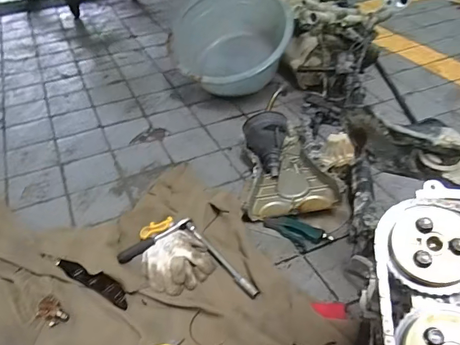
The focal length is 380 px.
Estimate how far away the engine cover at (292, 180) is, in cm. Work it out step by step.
Edge pixels: (245, 199), (340, 199)
Real span ≈ 25.2 cm
Apparent span = 340 - 245 = 95 px
Distance from the camera = focal length * real span / apparent span = 380 * 25.2 / 95 = 100.8 cm
